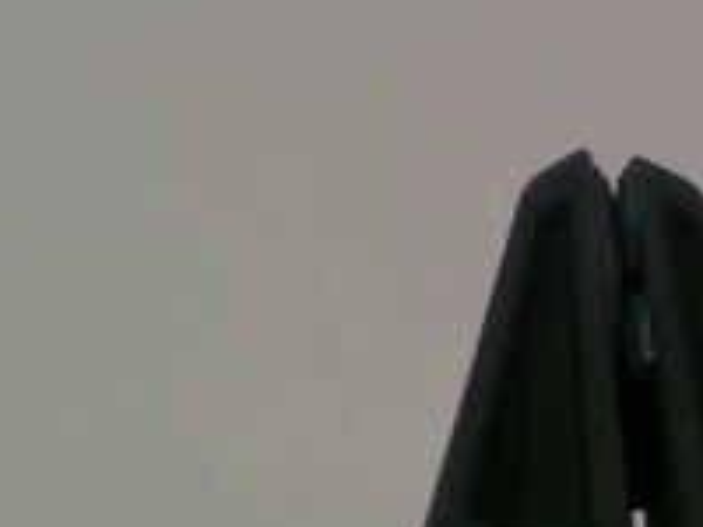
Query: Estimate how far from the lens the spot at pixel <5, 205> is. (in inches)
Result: 19.2 in.
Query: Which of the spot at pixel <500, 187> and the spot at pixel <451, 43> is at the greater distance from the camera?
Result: That's the spot at pixel <451, 43>.
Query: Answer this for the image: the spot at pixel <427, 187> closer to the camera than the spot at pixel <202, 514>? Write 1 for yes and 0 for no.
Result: 0
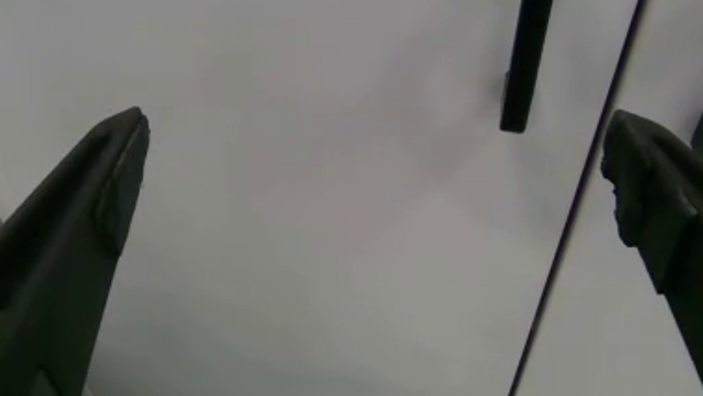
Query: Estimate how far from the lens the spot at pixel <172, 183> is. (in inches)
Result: 14.7 in.
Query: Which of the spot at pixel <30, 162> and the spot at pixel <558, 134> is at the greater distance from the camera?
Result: That's the spot at pixel <30, 162>.
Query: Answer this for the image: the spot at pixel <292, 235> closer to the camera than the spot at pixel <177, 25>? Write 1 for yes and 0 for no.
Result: 0
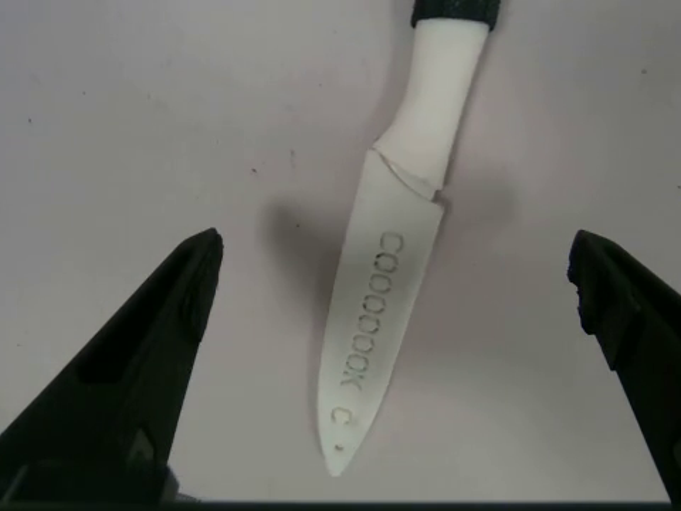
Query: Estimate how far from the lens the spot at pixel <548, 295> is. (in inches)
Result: 5.6 in.
